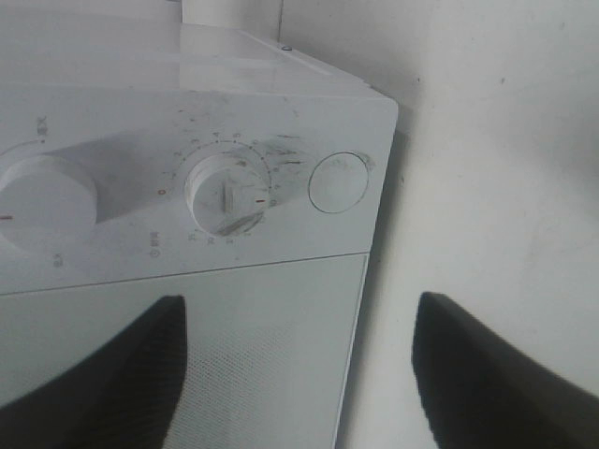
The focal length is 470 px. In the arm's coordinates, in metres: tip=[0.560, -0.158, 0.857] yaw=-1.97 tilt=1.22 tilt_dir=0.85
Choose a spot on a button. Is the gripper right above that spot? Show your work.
Button: at (339, 182)
Going straight down, the gripper lands: right of the image
Offset right in the image ≈ -0.112 m
Offset up in the image ≈ 0.035 m
Image right, in the arm's axes = (cos(yaw), sin(yaw)) = (cos(-1.97), sin(-1.97)) = (-0.389, -0.921)
Image up, in the arm's axes = (-sin(yaw), cos(yaw)) = (0.921, -0.389)
Move = offset right × image right + offset up × image up = -0.112 × (-0.389, -0.921) + 0.035 × (0.921, -0.389) = (0.076, 0.090) m
Goal = tip + move = (0.560, -0.158) + (0.076, 0.090) = (0.636, -0.068) m
Length of the move = √(0.076² + 0.090²) = 0.118 m
Lined up (within 0.02 m)? 0.118 ≥ 0.02, so no
